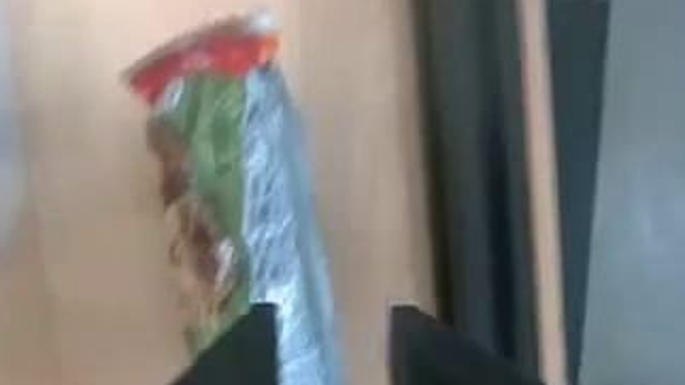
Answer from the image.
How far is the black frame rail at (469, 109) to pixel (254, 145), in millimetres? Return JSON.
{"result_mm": 53}
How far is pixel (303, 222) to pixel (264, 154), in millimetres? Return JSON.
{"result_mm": 18}
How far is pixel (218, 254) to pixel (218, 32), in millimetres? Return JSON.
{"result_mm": 50}
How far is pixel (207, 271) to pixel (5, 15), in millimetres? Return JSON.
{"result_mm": 76}
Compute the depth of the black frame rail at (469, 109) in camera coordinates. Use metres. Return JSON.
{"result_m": 0.167}
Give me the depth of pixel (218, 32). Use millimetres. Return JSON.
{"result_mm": 155}
